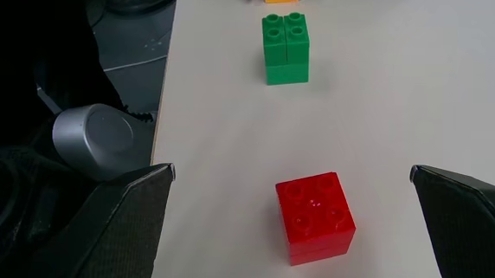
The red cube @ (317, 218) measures 1.2 inches across.
